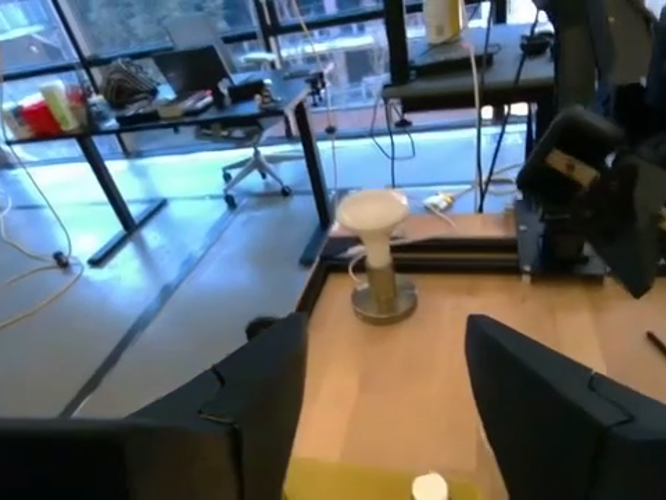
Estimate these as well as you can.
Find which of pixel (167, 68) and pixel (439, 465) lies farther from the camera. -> Pixel (167, 68).
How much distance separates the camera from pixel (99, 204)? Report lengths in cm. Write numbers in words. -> Three hundred forty-one centimetres.
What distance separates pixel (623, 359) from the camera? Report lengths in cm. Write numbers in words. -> Fifty-one centimetres.
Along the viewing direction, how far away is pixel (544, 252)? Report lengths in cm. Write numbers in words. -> Sixty-six centimetres.
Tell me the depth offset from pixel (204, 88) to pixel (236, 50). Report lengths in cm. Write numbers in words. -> One hundred twelve centimetres.
